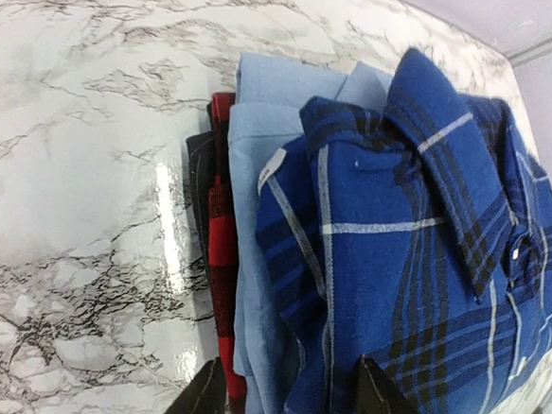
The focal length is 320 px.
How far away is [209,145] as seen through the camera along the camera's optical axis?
7.21 inches

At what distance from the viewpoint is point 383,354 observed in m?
0.10

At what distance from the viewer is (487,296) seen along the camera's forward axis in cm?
12.7

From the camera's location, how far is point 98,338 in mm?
163

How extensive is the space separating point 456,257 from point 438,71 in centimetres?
9.1

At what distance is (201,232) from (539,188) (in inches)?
10.22

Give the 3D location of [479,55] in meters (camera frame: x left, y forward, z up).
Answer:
(-0.341, 0.421, 0.258)

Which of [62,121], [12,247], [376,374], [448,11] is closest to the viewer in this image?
[376,374]

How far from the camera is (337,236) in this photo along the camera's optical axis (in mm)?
101

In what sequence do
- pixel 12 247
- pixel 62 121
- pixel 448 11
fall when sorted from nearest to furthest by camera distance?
pixel 12 247, pixel 62 121, pixel 448 11

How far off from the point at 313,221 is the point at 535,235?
157mm

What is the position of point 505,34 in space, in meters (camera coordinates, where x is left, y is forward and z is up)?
(-0.429, 0.434, 0.329)

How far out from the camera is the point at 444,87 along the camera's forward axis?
0.13 meters

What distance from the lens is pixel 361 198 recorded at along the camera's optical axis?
10.6 centimetres

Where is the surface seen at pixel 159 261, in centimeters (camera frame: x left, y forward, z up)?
(7.2, 18.7, -3.3)

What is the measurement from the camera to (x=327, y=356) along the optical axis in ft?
0.32

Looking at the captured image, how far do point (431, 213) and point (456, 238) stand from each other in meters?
0.02

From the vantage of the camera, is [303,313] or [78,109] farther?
[78,109]

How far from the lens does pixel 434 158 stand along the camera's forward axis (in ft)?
0.40

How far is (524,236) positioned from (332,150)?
0.462ft

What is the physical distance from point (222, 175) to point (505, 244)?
158 millimetres

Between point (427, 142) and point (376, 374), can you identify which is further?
point (427, 142)
